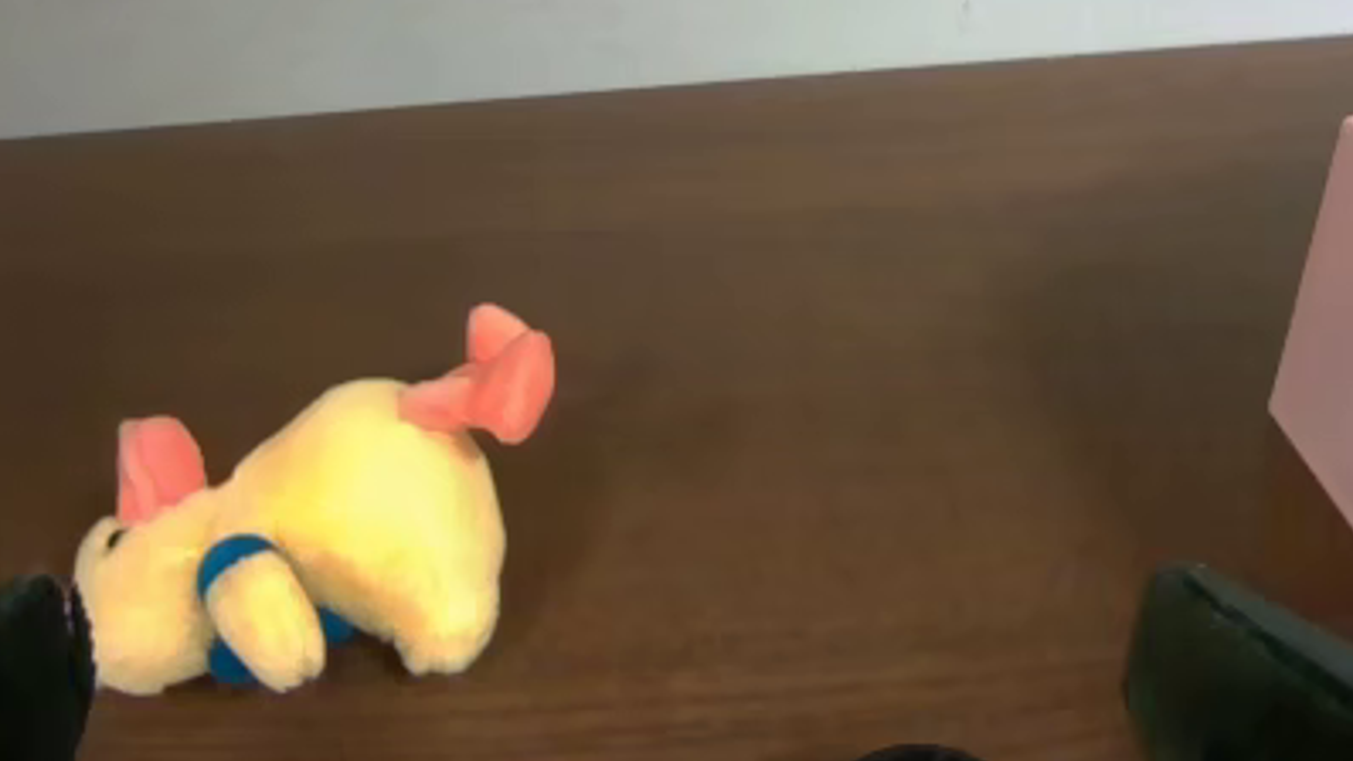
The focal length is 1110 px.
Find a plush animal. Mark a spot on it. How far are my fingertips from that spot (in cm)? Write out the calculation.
Where the fingertips would meet: pixel (605, 627), depth: about 9.5 cm
Plush animal: pixel (345, 541), depth: about 28.7 cm
Forward = object depth - fingertip depth = 28.7 - 9.5 = 19.2 cm
Right of the fingertips: about -7.0 cm
Down from the fingertips: about 4.6 cm
Total distance = sqrt(forward^2 + right^2 + down^2) = sqrt(19.2^2 + (-7.0)^2 + 4.6^2) = 20.9 cm
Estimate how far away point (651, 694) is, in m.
0.284
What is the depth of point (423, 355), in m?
0.426
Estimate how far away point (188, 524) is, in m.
0.298
